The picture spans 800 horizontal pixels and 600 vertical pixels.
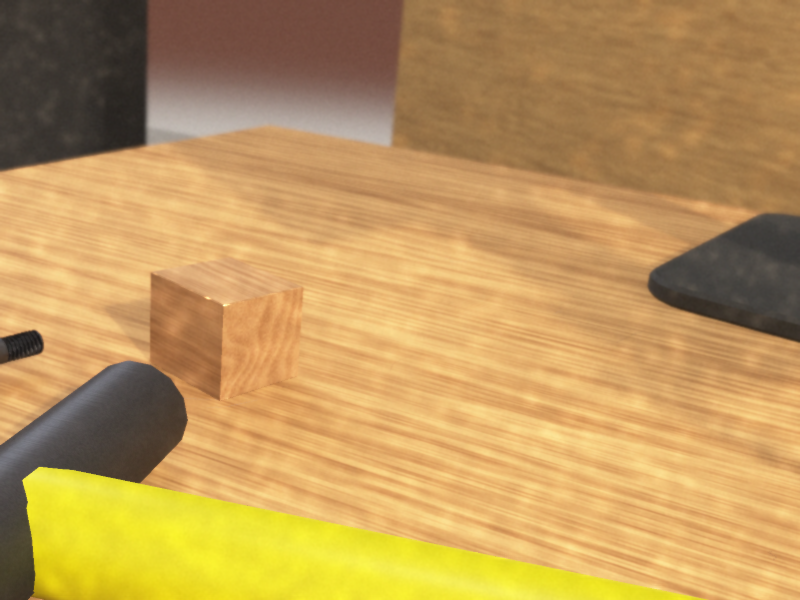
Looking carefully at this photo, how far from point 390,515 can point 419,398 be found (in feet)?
0.226

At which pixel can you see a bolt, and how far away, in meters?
[20, 346], 0.277 meters

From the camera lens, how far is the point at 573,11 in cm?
412.1

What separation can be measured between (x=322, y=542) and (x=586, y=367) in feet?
0.592

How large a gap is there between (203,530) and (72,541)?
0.95 inches

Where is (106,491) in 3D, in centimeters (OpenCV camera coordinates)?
(-5.6, 3.7, 17.8)

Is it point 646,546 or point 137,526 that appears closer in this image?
point 137,526

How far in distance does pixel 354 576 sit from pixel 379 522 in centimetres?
5.9

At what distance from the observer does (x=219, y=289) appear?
0.278 meters

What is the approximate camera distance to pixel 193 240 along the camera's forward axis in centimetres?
43.0

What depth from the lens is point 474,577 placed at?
6.45 inches

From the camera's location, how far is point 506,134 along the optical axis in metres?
4.598

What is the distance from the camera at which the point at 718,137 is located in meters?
3.523

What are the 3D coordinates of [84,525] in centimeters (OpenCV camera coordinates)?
(-5.8, 4.2, 17.2)

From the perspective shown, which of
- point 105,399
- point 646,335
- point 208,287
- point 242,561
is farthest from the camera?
point 646,335

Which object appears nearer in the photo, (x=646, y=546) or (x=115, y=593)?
(x=115, y=593)

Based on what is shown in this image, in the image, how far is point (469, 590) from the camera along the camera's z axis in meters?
0.162

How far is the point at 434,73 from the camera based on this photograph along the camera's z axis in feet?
16.655
